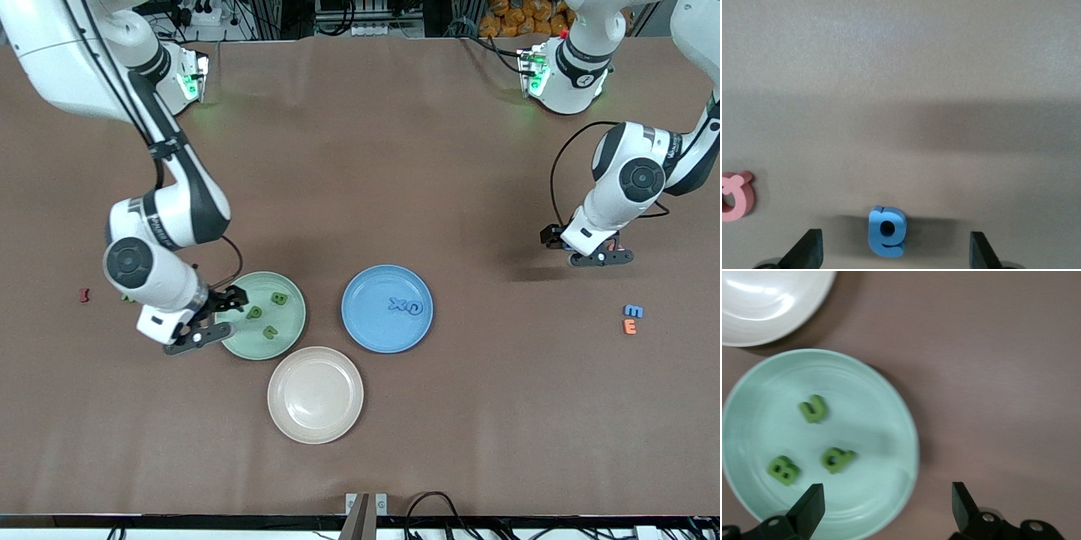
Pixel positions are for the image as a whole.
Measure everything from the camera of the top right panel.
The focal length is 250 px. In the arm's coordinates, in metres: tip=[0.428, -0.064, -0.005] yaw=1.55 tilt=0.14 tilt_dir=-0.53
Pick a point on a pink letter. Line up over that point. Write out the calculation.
Pink letter: at (728, 196)
Spot straight below the gripper: (896, 243)
Offset right in the picture: about -0.114 m
Offset up in the picture: about 0.031 m
Picture right, in the arm's axes = (cos(yaw), sin(yaw)) = (cos(1.55), sin(1.55)) = (0.021, 1.000)
Picture up, in the arm's axes = (-sin(yaw), cos(yaw)) = (-1.000, 0.021)
Move = offset right * picture right + offset up * picture up = -0.114 * (0.021, 1.000) + 0.031 * (-1.000, 0.021) = (-0.033, -0.113) m
New position = tip + move = (0.428, -0.064) + (-0.033, -0.113) = (0.395, -0.177) m
Length of the move = sqrt((-0.033)^2 + (-0.113)^2) = 0.118 m
Lined up already (within 0.02 m)? 0.118 >= 0.02, so no
